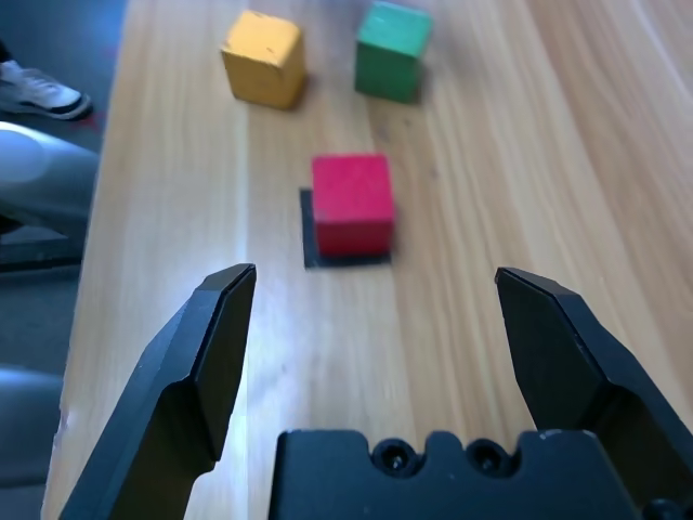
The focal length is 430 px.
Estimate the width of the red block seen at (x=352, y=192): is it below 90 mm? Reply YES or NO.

YES

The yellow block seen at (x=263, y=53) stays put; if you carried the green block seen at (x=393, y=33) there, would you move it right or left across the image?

left

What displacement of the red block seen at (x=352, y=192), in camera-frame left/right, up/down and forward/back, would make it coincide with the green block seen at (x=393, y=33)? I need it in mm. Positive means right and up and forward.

(26, 104, 47)

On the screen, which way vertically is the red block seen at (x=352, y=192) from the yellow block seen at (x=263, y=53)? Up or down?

down

